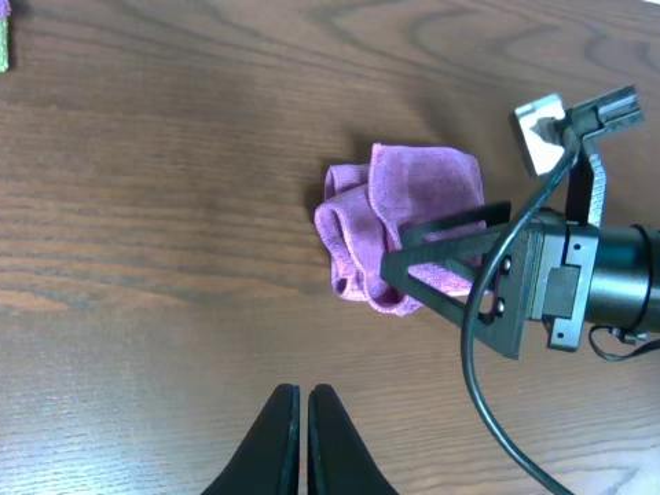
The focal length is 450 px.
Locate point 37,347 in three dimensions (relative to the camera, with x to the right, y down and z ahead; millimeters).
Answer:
(-184, 63, 269)

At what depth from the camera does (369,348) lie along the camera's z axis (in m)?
0.353

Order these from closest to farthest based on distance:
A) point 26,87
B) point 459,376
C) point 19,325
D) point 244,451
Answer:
point 244,451, point 19,325, point 26,87, point 459,376

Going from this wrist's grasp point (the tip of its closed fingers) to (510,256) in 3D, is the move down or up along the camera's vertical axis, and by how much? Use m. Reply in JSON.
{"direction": "up", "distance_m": 0.030}

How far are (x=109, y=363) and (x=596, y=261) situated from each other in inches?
11.51

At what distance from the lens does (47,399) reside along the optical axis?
265 millimetres

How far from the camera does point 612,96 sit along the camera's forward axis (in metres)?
0.240

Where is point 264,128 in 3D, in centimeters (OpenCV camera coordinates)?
(-5.3, -9.6, 35.8)

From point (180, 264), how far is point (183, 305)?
0.096ft

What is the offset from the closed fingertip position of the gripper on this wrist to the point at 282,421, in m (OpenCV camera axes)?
(-0.001, -0.005, -0.021)

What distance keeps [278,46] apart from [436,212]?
19.4cm

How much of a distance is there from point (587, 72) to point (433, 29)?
0.676ft

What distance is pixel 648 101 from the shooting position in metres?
0.556

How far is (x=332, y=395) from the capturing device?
87mm

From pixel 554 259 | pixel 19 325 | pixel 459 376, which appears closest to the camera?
pixel 554 259

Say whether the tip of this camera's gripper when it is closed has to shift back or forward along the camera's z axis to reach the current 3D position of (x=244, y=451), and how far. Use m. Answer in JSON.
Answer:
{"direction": "back", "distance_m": 0.031}

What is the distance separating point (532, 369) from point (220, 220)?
30.3 centimetres

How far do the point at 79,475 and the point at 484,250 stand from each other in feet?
0.893

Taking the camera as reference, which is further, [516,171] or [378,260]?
[516,171]

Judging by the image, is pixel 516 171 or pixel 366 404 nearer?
pixel 366 404

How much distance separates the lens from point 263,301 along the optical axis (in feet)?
1.079

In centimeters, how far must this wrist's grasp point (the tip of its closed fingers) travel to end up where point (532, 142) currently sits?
21.9

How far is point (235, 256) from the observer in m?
0.328

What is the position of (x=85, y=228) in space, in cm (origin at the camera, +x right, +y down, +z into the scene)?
(-16.6, -1.3, 29.3)

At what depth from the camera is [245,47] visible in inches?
14.45

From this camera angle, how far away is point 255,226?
0.338 m

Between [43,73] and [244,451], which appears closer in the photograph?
[244,451]
